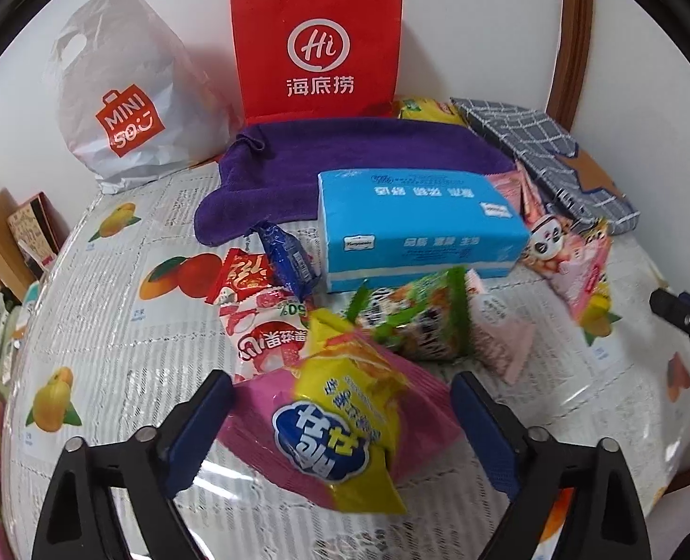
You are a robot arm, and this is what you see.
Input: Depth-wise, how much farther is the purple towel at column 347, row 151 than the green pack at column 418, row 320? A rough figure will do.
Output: around 23 cm
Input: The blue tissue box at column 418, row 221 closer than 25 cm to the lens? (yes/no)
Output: yes
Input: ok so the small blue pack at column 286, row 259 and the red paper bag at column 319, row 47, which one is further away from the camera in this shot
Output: the red paper bag
